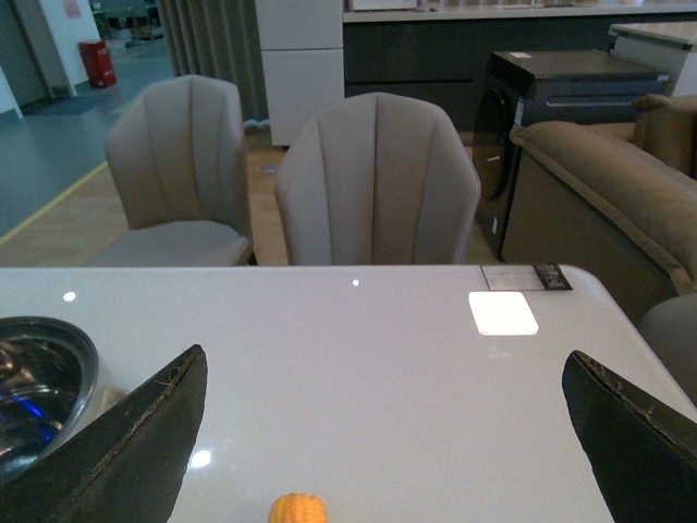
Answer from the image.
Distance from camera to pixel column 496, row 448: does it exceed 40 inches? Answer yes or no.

No

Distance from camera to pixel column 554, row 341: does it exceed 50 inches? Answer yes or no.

No

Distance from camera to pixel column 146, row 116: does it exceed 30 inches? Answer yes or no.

Yes

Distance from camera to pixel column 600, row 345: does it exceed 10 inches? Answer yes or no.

Yes

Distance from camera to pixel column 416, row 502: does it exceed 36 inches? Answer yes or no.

No

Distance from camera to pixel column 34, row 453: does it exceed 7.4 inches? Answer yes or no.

Yes

